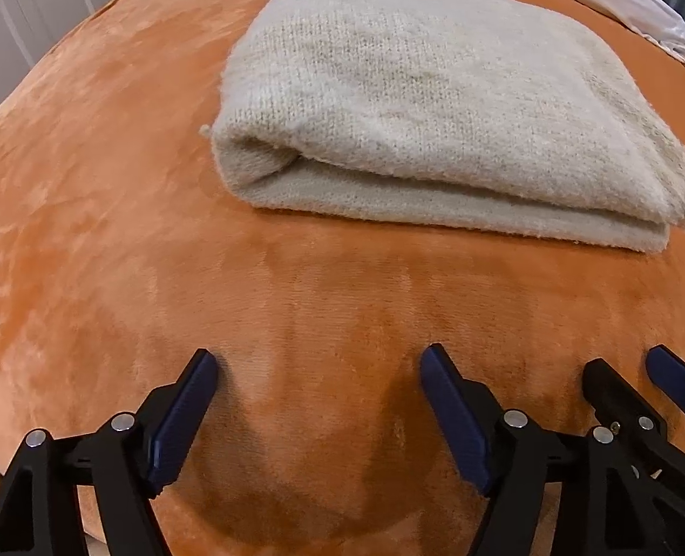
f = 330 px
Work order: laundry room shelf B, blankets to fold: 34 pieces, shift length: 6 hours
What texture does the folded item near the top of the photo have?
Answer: A fuzzy knit texture
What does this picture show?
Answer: A folded, pale knitted item lies on a soft orange fabric surface, with black and dark blue gripper fingers visible along the bottom.
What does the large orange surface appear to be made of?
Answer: It appears to be made of a soft, plush fabric.
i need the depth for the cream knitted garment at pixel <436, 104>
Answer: roughly 10.2 centimeters
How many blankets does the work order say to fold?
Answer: 34 pieces
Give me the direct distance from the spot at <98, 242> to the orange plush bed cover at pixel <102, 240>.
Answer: roughly 0.2 centimeters
